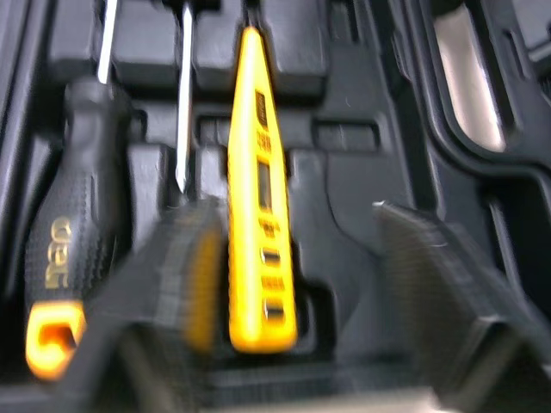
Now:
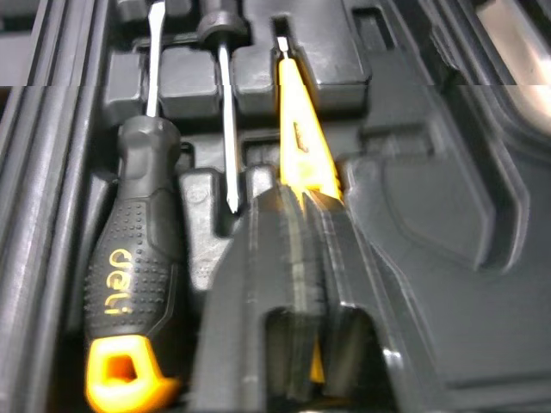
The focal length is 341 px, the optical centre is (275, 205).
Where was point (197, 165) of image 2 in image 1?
[148, 136]
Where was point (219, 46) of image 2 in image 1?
[184, 7]
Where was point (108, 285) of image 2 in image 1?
[49, 258]
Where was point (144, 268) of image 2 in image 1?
[86, 246]
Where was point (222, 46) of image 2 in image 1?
[187, 8]
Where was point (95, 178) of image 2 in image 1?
[37, 141]
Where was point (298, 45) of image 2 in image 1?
[266, 23]
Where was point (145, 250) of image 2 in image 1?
[88, 227]
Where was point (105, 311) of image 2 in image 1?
[45, 284]
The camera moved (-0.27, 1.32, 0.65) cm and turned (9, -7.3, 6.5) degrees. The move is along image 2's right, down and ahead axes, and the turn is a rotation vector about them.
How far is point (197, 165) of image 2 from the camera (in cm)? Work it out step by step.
In image 1: (148, 136)
Lens distortion: small
Corrected for the turn = (148, 136) rotated by (-9, 7.3, -6.5) degrees = (193, 204)
Parallax in y = 204 - 165 = 39 px
Pixels from centre = 204 - 205 = -1 px
Depth = (focal length · move down - pixels from centre · move ahead) / parallax = (341 · 1.32 - (-1) · 0.65) / 39 = (450.12 - (-0.65)) / 39 = 450.77 / 39 = 11.6 cm
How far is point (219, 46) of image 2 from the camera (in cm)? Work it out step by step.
In image 1: (184, 7)
Lens distortion: small
Corrected for the turn = (184, 7) rotated by (-9, 7.3, -6.5) degrees = (217, 85)
Parallax in y = 85 - 46 = 39 px
Pixels from centre = 85 - 205 = -120 px
Depth = (focal length · move down - pixels from centre · move ahead) / parallax = (341 · 1.32 - (-120) · 0.65) / 39 = (450.12 - (-78)) / 39 = 528.12 / 39 = 13.5 cm
